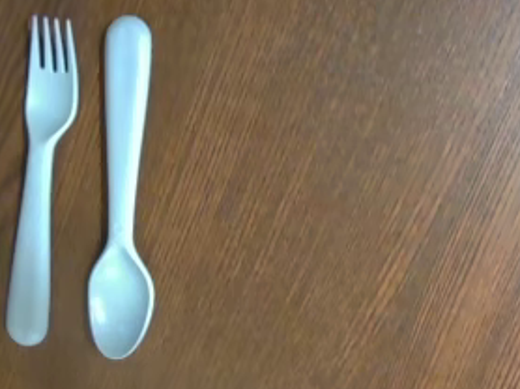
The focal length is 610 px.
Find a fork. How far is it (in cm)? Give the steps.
Pixel: (51, 105)
Edges: (30, 345), (57, 19)
Span in pixels = sqrt((57 - 30)^2 + (345 - 19)^2) = 327 px
Physical span: about 16.2 cm
Distance from the camera = focal length * physical span / span in pixels = 610 * 16.2 / 327 = 30.2 cm
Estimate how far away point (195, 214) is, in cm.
29.3
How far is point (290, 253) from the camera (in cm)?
29.0
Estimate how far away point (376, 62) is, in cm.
27.1
